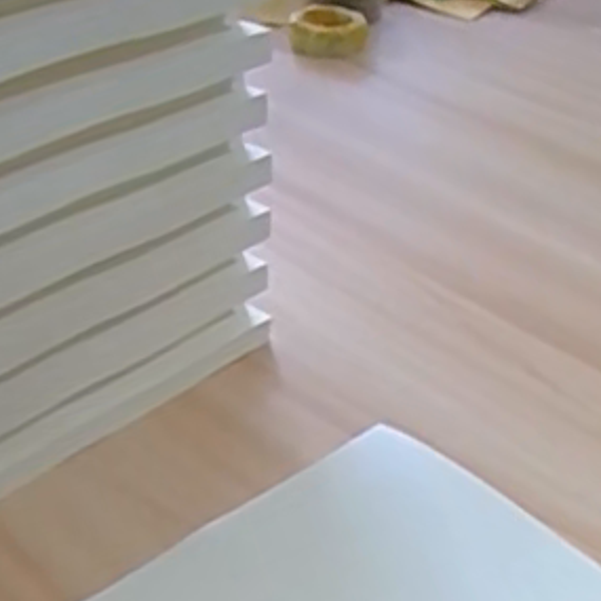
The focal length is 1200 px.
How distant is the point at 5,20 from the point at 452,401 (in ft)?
0.93

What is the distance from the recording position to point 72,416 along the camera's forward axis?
57.2 cm

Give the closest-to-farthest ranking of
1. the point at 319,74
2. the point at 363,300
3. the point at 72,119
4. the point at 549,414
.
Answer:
the point at 72,119, the point at 549,414, the point at 363,300, the point at 319,74

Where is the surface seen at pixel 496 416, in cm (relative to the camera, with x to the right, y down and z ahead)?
(9.7, 5.7, 59.8)

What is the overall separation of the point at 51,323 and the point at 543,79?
53.4 cm

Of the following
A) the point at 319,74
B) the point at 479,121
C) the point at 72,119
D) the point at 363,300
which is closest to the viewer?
the point at 72,119

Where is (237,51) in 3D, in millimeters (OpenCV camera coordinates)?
(-30, -118, 562)

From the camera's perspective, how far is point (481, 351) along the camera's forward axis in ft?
2.11

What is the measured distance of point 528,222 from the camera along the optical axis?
74.9 centimetres

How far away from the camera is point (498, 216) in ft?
2.48

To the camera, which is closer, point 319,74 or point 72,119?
point 72,119

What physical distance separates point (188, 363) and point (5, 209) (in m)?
0.15

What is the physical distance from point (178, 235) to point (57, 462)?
119mm

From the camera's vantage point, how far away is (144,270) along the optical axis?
57.4 centimetres

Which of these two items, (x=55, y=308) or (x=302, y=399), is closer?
(x=55, y=308)

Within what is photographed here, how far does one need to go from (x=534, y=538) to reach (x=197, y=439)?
0.715ft

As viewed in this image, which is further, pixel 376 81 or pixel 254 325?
pixel 376 81

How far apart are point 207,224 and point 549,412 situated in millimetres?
195

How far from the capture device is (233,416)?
23.82 inches

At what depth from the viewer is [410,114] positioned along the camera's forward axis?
883mm

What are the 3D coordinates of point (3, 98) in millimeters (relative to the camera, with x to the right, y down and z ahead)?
(-118, -80, 474)

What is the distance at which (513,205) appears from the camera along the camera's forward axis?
0.77 m

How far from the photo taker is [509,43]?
1.03 meters
